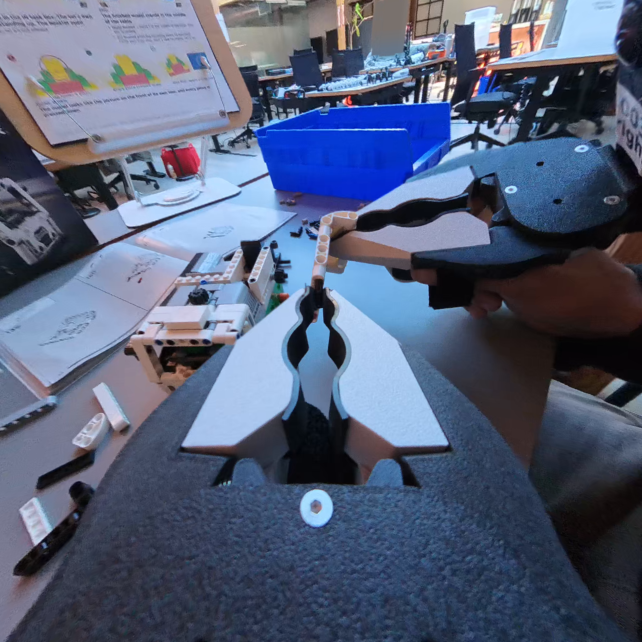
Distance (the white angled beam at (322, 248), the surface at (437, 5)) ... 7.532 m
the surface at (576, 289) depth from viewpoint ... 0.168 m
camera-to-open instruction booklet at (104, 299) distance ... 0.314 m
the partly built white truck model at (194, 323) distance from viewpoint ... 0.169 m
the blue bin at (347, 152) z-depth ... 0.413 m
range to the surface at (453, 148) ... 3.048 m
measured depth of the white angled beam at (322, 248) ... 0.159 m
